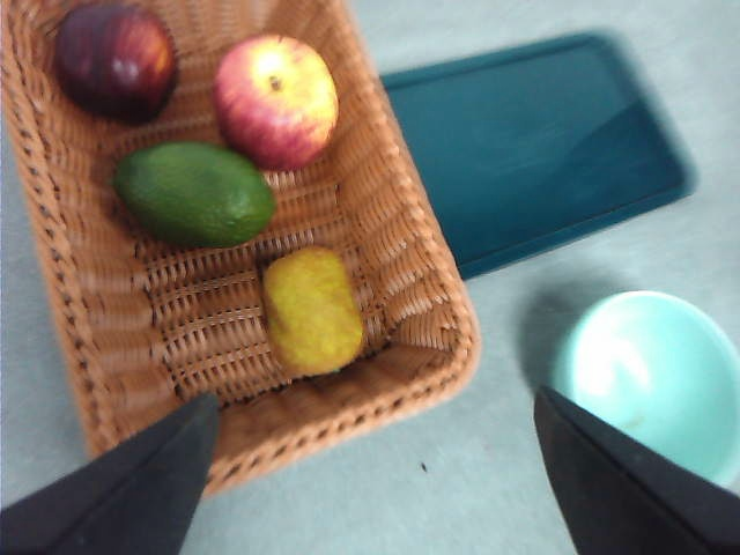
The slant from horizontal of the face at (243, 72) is 14°.
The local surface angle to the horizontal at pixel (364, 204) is 66°.
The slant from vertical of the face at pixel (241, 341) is 87°.
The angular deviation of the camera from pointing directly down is 20°.
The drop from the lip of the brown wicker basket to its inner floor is 2.1 inches.
